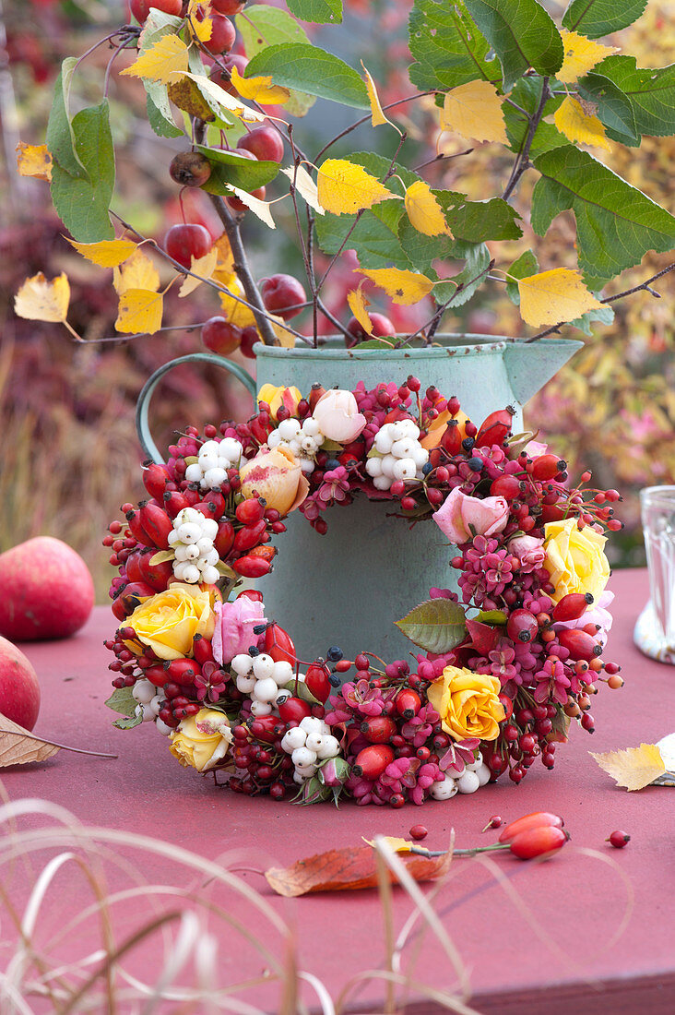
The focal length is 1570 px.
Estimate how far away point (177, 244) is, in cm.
90.8
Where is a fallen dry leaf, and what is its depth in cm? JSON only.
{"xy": [349, 872], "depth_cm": 68.9}
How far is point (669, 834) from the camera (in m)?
0.738
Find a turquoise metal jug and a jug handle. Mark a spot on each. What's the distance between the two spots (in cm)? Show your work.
Turquoise metal jug: at (364, 530), depth: about 84.0 cm
Jug handle: at (159, 376), depth: about 91.0 cm
Gap across the image: about 14.7 cm
Depth gap = 91.0 - 84.0 = 7.0 cm
Straight-line distance = sqrt(gap across the image^2 + depth gap^2) = sqrt(14.7^2 + 7.0^2) = 16.3 cm
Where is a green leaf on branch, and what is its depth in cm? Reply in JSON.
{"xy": [90, 182], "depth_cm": 83.4}
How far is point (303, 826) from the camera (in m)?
0.754
